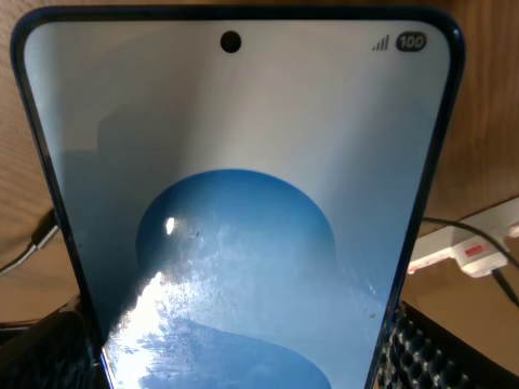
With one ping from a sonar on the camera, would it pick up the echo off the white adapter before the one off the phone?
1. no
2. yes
1
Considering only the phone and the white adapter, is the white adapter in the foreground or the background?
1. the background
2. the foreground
1
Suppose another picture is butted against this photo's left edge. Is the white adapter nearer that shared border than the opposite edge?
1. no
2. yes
1
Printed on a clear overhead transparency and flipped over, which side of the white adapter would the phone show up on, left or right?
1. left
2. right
2
